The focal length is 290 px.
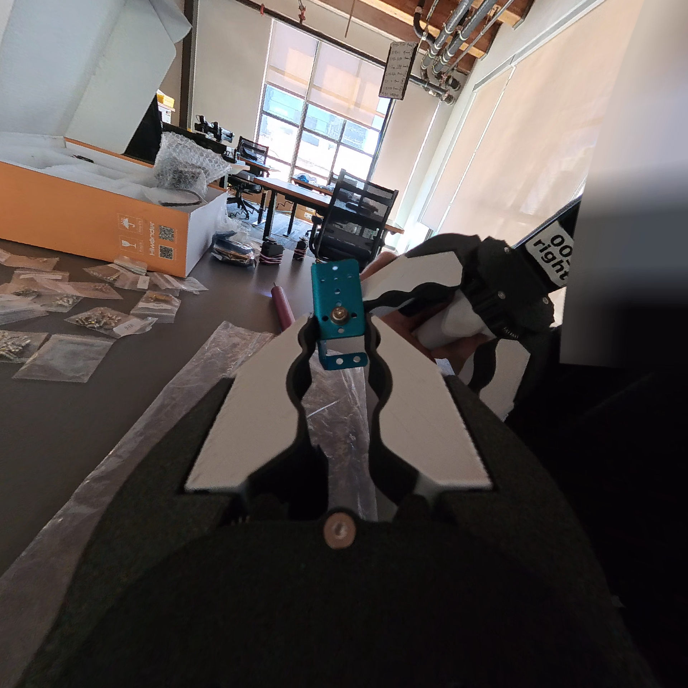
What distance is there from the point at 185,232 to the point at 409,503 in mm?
411

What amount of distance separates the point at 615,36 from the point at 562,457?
3413 millimetres

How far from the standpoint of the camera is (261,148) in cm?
408.0

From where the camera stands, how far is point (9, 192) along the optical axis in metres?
0.312

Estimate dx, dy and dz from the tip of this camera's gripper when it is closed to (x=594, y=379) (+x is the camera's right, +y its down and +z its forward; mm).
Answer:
(227, 47, 109)

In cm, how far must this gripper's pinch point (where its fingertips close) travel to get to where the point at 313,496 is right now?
12.5

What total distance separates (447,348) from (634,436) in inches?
5.89

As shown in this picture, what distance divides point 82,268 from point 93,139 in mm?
399

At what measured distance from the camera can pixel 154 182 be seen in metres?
0.529

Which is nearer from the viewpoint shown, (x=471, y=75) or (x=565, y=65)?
(x=565, y=65)

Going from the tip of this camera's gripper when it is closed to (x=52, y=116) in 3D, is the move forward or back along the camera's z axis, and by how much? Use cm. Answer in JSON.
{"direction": "forward", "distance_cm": 32.3}

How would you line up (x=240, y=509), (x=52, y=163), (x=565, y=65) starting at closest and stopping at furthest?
(x=240, y=509)
(x=52, y=163)
(x=565, y=65)

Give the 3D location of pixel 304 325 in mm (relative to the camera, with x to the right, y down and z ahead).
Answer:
(-17, -8, 121)

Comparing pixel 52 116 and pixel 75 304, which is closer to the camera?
pixel 75 304

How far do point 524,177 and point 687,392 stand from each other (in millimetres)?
3274

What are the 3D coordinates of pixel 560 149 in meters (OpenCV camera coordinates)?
(1.746, -1.569, 2.330)

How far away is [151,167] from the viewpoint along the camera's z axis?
56.6 centimetres

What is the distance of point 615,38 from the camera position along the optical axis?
2070 millimetres

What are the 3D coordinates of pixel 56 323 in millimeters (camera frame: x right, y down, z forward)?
(-251, -18, 252)

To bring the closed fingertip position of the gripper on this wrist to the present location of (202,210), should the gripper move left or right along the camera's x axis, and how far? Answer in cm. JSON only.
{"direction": "left", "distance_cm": 20.7}

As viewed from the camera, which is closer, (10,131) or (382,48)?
(10,131)

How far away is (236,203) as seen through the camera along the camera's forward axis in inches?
171.54

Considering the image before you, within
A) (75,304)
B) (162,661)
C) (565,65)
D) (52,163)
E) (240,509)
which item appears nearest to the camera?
(162,661)

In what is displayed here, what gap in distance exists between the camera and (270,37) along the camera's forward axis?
4.626m

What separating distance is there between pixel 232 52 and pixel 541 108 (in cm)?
472.2

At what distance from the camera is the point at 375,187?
2.064 meters

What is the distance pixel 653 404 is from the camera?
214mm
